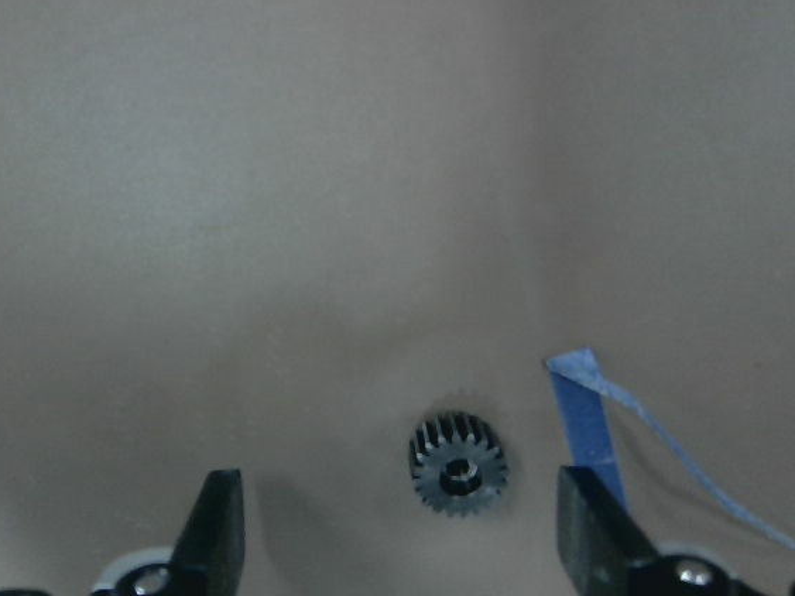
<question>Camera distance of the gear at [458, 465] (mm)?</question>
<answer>151 mm</answer>
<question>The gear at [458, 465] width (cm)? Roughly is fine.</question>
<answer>2 cm</answer>
